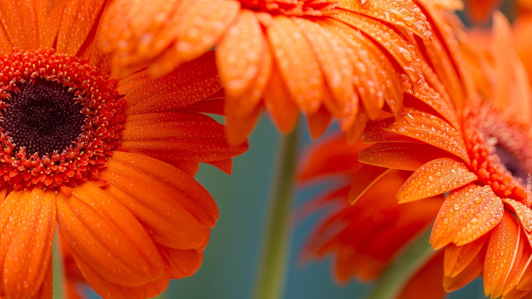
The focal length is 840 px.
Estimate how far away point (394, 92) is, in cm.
19.5
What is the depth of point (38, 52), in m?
0.219
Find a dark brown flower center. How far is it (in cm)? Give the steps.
Pixel: (43, 117)
Edges: (3, 117), (85, 118)
Size in the image = √((85 − 3)² + (118 − 117)²) = 82 px
Actual size ≈ 2.2 cm
Distance from the camera = focal length × actual size ÷ size in the image = 840 × 2.2 ÷ 82 = 22.5 cm
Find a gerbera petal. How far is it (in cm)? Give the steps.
Pixel: (178, 137)
Edges: (124, 131), (247, 145)
Size in the image = √((247 − 124)² + (145 − 131)²) = 124 px
Actual size ≈ 3.0 cm
Distance from the camera = focal length × actual size ÷ size in the image = 840 × 3.0 ÷ 124 = 20.3 cm
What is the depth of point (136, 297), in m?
0.201
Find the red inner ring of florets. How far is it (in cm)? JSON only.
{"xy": [54, 162], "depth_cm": 21.4}
